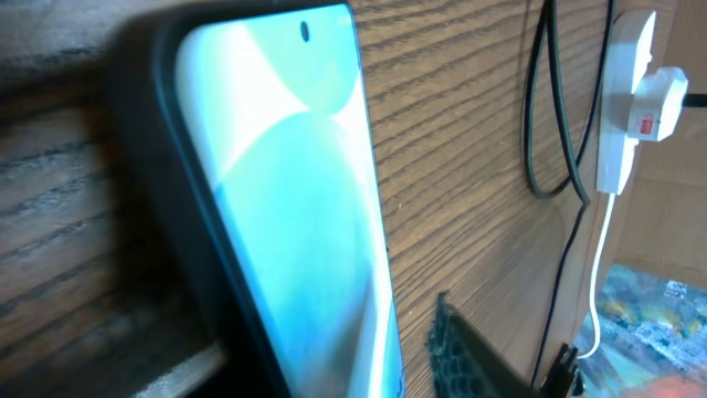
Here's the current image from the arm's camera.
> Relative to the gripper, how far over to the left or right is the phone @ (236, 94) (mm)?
Estimate: 20 mm left.
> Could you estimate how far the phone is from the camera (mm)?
Looks like 63 mm.
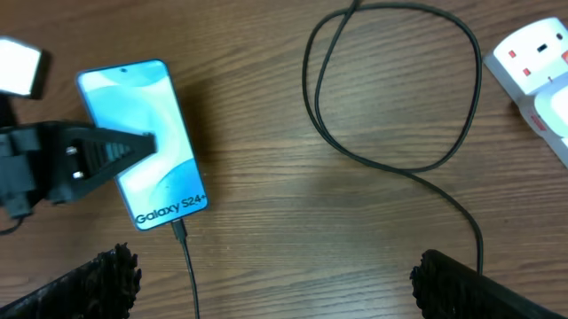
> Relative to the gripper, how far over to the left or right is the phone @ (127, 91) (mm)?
Estimate: 142 mm left.
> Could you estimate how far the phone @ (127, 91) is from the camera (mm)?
Looks like 263 mm.
